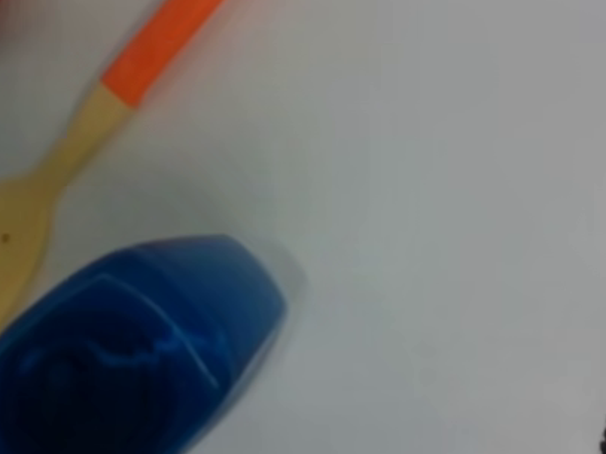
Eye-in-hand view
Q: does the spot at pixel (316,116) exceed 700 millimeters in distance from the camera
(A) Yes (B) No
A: (B)
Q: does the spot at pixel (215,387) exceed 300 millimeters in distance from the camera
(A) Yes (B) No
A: (B)
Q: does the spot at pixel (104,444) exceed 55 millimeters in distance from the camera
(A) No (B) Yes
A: (B)
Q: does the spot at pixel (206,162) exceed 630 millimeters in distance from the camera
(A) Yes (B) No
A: (B)
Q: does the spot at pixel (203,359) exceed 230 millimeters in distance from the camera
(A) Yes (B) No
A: (B)
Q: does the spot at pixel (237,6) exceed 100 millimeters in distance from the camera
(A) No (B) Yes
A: (B)
